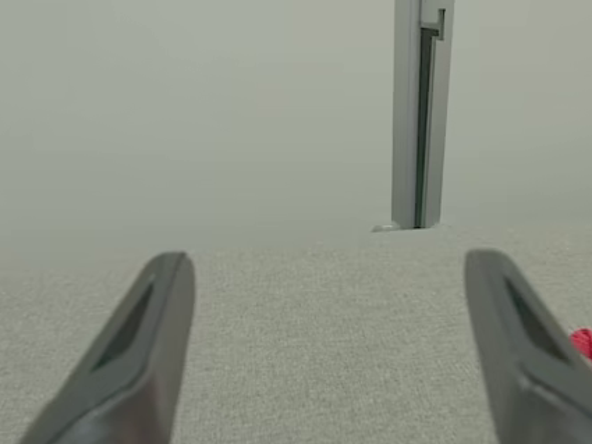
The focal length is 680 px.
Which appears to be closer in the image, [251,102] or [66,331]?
[66,331]

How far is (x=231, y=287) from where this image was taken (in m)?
0.442

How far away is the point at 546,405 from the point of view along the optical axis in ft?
0.233

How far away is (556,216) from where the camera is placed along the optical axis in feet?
2.742

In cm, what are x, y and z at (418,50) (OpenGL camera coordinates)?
(14.1, 19.6, -77.4)

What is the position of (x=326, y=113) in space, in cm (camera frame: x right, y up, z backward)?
(3.7, 12.7, -80.0)

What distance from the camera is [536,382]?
0.073 meters

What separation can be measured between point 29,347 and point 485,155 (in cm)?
58.8

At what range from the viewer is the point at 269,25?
76.0 centimetres

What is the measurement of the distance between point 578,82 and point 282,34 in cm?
34.9

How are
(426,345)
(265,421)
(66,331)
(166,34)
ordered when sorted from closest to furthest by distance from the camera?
(265,421), (426,345), (66,331), (166,34)

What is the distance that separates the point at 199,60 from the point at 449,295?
0.470 metres

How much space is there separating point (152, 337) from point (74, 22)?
737 millimetres

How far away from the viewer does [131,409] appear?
7.7cm

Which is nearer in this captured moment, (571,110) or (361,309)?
(361,309)

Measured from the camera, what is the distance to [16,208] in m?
0.826

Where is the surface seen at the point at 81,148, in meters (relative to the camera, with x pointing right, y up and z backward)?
(-0.245, 0.084, -0.803)

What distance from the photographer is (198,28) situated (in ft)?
2.484

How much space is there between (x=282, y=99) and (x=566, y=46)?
332mm

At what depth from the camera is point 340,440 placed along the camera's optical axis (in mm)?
298

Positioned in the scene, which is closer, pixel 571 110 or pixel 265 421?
pixel 265 421

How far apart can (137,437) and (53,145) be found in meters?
0.773

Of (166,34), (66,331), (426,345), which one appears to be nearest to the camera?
(426,345)
